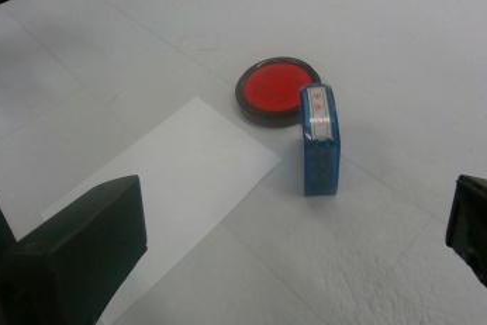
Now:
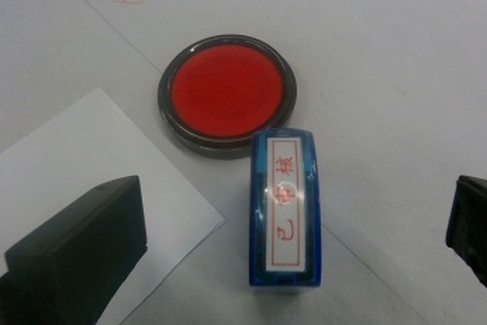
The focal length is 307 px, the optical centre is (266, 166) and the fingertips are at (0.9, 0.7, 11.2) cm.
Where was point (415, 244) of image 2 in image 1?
[409, 164]
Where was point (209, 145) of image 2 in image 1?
[269, 117]
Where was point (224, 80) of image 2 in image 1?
[276, 82]
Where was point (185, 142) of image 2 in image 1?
[254, 120]
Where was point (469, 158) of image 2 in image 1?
[443, 114]
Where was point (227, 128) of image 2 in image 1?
[280, 106]
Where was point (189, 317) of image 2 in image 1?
[266, 212]
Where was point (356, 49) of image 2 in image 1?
[359, 59]
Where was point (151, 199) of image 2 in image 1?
[235, 153]
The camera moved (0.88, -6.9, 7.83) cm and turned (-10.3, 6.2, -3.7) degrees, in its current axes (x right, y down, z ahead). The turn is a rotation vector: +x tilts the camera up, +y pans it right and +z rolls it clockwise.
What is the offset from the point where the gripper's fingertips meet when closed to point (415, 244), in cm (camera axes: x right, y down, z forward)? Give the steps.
Same point in image 1: (409, 164)
Lens distortion: small
With the camera's turn undone = (409, 164) rotated by (10.3, -6.2, 3.7) degrees = (374, 117)
Shift in y = 117 - 244 = -127 px
Pixels from centre = 117 - 166 = -49 px
Depth = (focal length * move down - pixels from centre * move ahead) / shift = (307 * (-6.9) - (-49) * 7.83) / (-127) = (-2118.3 - (-383.67)) / (-127) = -1734.63 / (-127) = 13.7 cm
Right of the camera = (x - centre x) * depth / focal length = (415 - 266) * 13.7 / 307 = 6.6 cm
Down from the camera = (y - centre y) * depth / focal length = (244 - 166) * 13.7 / 307 = 3.5 cm
From the fingertips = (right, down, depth) - fingertips = (6.6, 3.5, 13.7) - (0.9, 0.7, 11.2) = (5.7, 2.8, 2.5) cm
Between the fingers? no
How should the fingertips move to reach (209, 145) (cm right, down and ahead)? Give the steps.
Same point in image 1: (269, 117)
Lens distortion: small
With the camera's turn undone = (269, 117) rotated by (10.3, -6.2, 3.7) degrees = (240, 57)
Shift in y = 57 - 145 = -88 px
Pixels from centre = 57 - 166 = -109 px
Depth = (focal length * move down - pixels from centre * move ahead) / shift = (307 * (-6.9) - (-109) * 7.83) / (-88) = (-2118.3 - (-853.47)) / (-88) = -1264.83 / (-88) = 14.4 cm
Right of the camera = (x - centre x) * depth / focal length = (209 - 266) * 14.4 / 307 = -2.7 cm
Down from the camera = (y - centre y) * depth / focal length = (145 - 166) * 14.4 / 307 = -1.0 cm
From the fingertips = (right, down, depth) - fingertips = (-2.7, -1.0, 14.4) - (0.9, 0.7, 11.2) = (-3.6, -1.7, 3.2) cm
Between the fingers? no
